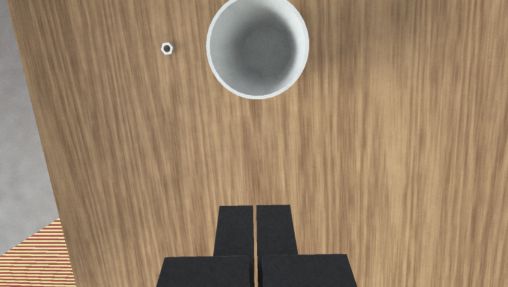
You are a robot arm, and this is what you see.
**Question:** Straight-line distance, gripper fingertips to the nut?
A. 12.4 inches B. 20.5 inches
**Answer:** A

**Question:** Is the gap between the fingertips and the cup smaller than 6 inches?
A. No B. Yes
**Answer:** A

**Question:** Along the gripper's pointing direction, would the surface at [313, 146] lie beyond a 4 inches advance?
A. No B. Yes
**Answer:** B

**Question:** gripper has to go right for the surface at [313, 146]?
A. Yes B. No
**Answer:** A

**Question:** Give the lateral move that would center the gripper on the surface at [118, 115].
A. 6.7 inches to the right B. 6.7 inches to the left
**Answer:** B

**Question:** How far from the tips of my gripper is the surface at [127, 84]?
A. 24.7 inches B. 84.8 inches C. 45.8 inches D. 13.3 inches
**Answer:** D

